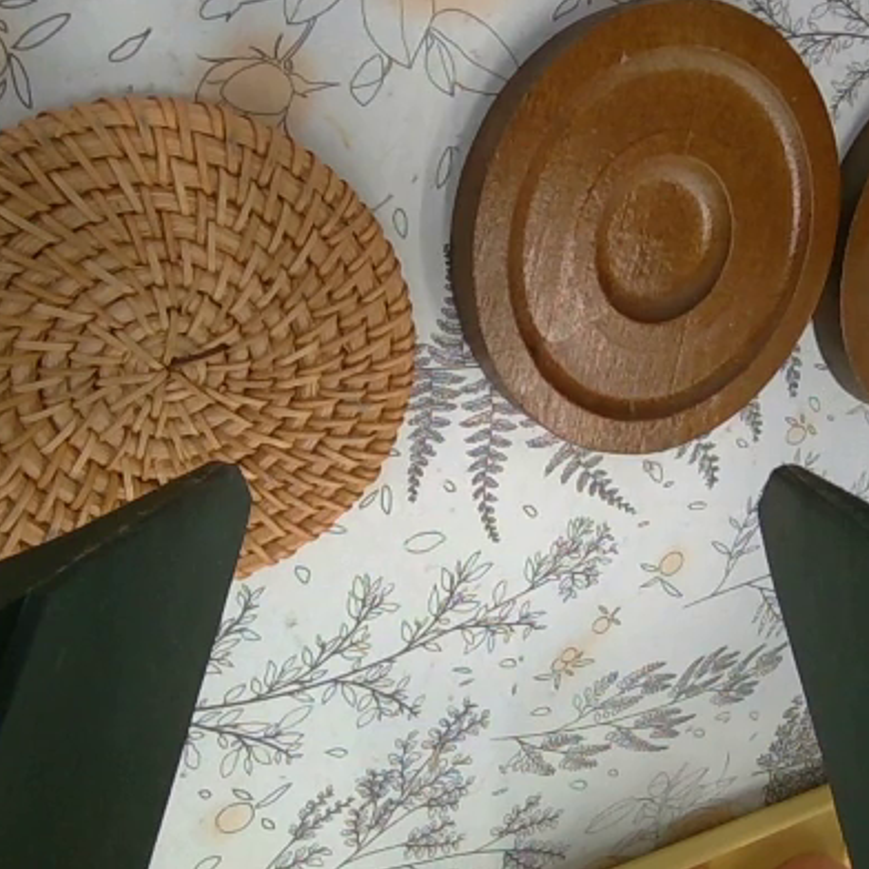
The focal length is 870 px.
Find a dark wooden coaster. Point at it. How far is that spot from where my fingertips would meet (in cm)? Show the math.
Where the fingertips would meet: pixel (500, 479), depth ≈ 14.9 cm
Dark wooden coaster: pixel (646, 213), depth ≈ 20.9 cm
Forward = object depth - fingertip depth = 20.9 - 14.9 = 6.0 cm
Right of the fingertips ≈ 3.4 cm
Down from the fingertips ≈ -5.7 cm
Total distance = sqrt(forward^2 + right^2 + down^2) = sqrt(6.0^2 + 3.4^2 + (-5.7)^2) = 8.9 cm
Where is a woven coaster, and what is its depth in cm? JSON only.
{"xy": [140, 291], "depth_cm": 15.7}
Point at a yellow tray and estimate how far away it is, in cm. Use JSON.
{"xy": [745, 847], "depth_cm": 31.5}
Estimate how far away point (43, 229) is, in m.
0.148
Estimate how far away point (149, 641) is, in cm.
11.2
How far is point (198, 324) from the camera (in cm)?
16.3
